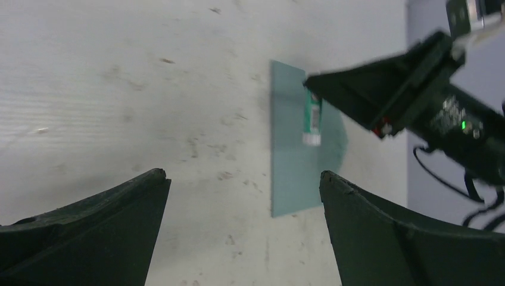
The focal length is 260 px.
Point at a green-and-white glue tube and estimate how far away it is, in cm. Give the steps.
Location: (312, 101)
Opposite edges: (311, 145), (313, 95)
Apparent size = sqrt((313 - 311)^2 + (145 - 95)^2) = 50 px
Actual size ≈ 5.5 cm
Depth = focal length * actual size / apparent size = 260 * 5.5 / 50 = 28.6 cm
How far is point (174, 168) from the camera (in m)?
0.267
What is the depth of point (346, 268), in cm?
10.8
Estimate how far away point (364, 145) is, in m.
0.555
